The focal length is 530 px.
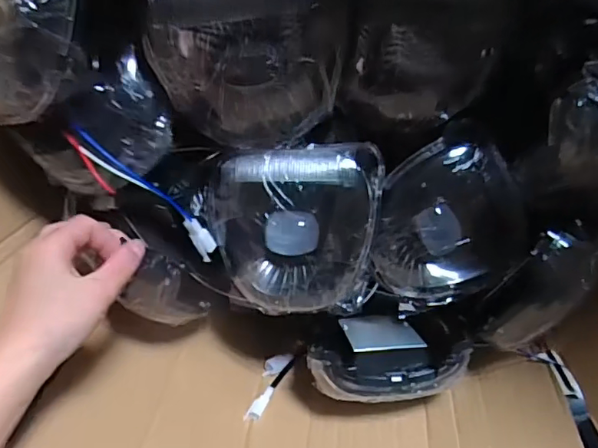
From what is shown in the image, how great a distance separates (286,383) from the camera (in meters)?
0.491

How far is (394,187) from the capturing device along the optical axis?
1.340 feet

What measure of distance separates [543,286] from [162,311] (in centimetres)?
28.3

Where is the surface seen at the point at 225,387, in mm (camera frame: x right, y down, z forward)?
(-65, 144, 468)

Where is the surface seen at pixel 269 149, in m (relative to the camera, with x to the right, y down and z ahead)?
(-0.021, -0.054, 0.383)

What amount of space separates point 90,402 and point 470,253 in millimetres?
308

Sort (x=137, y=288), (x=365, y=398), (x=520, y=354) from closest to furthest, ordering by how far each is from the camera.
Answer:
(x=137, y=288) → (x=365, y=398) → (x=520, y=354)

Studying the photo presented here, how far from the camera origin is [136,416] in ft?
1.301

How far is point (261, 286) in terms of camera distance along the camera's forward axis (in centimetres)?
40.9

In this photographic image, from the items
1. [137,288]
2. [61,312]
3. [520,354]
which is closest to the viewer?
[61,312]

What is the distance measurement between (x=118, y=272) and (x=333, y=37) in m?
0.203

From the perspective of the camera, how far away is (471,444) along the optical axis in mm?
428

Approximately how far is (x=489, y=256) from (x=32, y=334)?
0.329 meters

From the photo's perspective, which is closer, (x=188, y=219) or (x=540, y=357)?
(x=188, y=219)

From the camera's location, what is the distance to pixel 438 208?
0.423 meters

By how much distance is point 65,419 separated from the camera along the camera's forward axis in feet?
1.171

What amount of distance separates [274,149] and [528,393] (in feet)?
0.959

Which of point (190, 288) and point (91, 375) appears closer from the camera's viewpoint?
point (91, 375)

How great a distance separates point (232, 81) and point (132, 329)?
0.743 ft

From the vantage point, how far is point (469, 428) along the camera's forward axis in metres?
0.440

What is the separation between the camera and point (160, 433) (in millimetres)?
401

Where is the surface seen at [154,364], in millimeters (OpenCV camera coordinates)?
(-120, 117, 440)

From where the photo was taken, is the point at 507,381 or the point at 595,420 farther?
the point at 507,381
